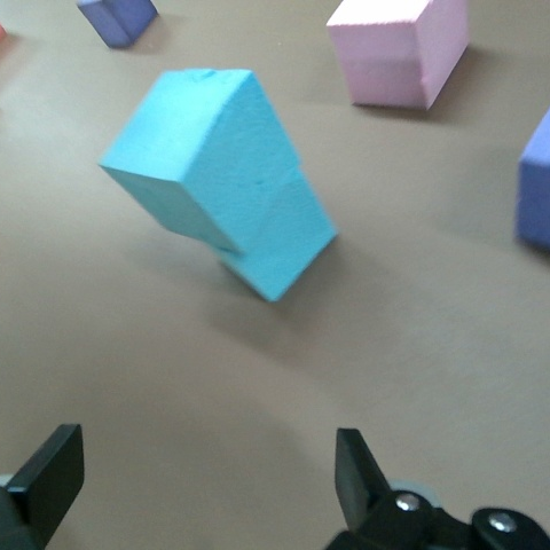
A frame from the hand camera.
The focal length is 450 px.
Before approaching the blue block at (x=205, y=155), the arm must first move 0.4 centimetres left and 10.8 centimetres up.
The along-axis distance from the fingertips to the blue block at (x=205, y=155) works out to 3.8 centimetres.
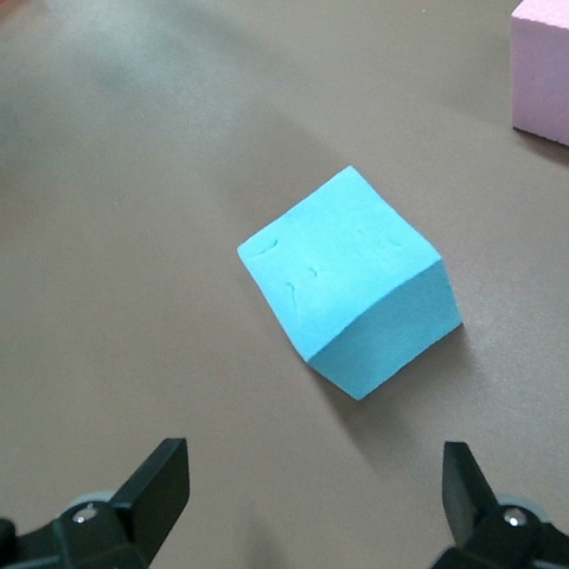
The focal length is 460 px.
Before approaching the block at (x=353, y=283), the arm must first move 1.2 centimetres right and 6.0 centimetres up.
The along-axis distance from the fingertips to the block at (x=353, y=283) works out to 0.7 centimetres.
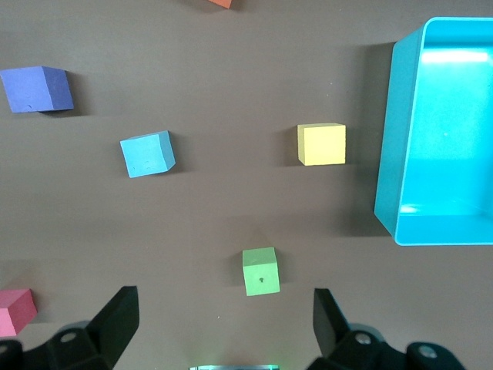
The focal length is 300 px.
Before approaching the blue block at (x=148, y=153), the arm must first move 14.1 centimetres left and 7.5 centimetres up.
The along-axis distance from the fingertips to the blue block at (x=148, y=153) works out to 30.7 centimetres.
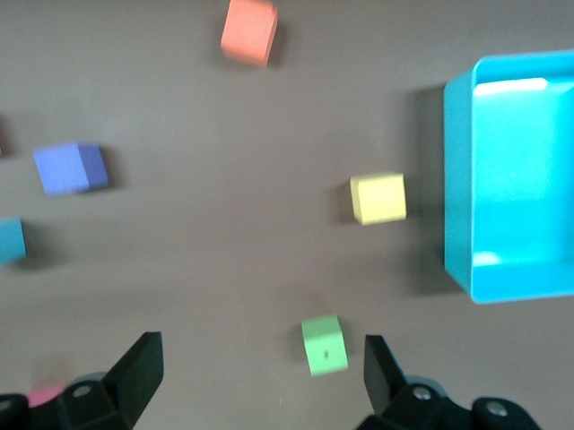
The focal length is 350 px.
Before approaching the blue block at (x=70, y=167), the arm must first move 28.8 centimetres left and 9.0 centimetres up.
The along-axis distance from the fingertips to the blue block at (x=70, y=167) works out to 32.7 centimetres.
